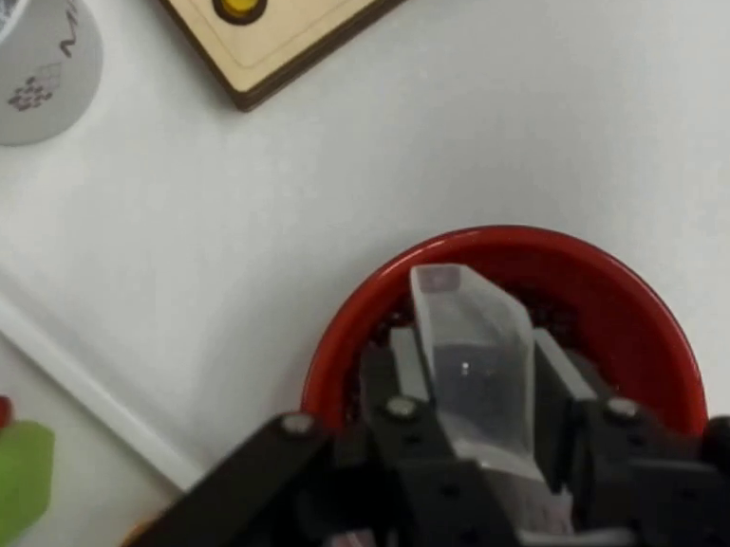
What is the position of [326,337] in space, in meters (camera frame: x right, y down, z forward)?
(-0.016, 0.026, 0.281)

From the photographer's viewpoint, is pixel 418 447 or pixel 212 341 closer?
pixel 418 447

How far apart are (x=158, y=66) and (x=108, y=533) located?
0.22 metres

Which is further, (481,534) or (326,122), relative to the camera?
(326,122)

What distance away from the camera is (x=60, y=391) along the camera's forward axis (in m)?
0.33

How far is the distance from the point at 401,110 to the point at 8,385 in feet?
0.74

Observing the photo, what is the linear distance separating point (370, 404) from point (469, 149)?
22.1cm

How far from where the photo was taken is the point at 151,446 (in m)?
0.31

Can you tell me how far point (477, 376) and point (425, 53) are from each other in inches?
8.43

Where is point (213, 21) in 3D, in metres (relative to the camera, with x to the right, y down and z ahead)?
(-0.063, -0.104, 0.289)

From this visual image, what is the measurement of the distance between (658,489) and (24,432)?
282mm

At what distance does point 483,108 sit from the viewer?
1.102 feet

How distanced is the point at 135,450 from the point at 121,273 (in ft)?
0.28

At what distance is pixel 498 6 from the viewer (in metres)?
0.34

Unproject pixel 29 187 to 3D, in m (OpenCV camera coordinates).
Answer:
(-0.153, -0.039, 0.314)

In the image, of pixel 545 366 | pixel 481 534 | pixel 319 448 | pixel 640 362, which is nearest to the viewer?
pixel 481 534

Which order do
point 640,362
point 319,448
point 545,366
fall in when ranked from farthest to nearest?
point 640,362
point 545,366
point 319,448

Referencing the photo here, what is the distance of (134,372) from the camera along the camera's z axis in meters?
0.32

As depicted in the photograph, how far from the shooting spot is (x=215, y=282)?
0.32 meters

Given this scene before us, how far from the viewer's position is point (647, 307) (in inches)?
11.32

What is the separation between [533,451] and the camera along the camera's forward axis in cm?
16.0

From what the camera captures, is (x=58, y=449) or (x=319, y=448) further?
(x=58, y=449)

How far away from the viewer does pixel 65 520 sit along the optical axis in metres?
0.33
